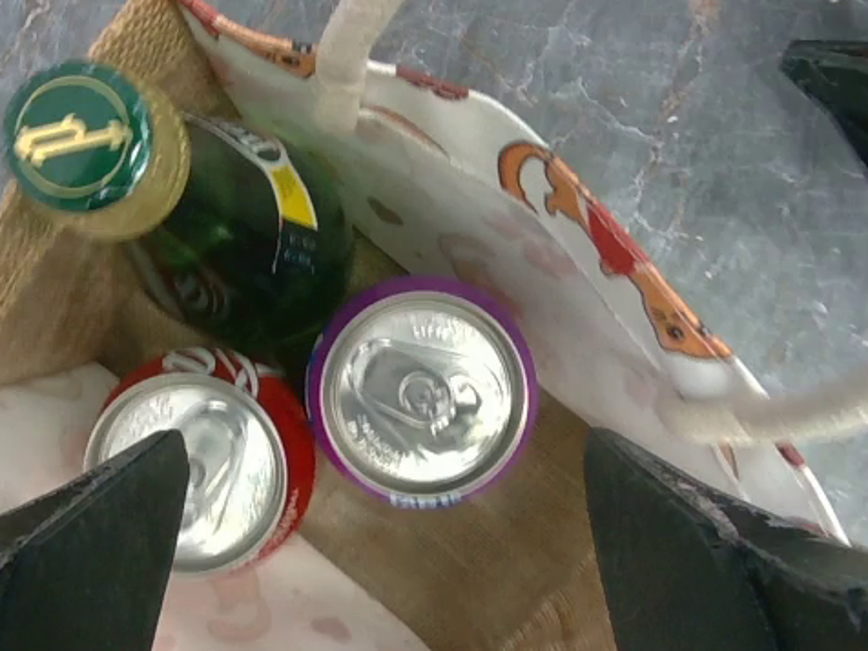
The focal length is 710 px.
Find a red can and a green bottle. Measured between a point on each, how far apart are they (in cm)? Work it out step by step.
Red can: pixel (232, 547), depth ~ 18.9 cm
Green bottle: pixel (232, 219), depth ~ 16.6 cm
Difference across the image ~ 8.3 cm
Depth difference = 18.9 - 16.6 = 2.3 cm
Total distance = sqrt(difference across the image**2 + depth difference**2) = sqrt(8.3**2 + 2.3**2) = 8.6 cm
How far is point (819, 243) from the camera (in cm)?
29.7
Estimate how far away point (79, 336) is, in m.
0.250
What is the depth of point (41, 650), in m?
0.086
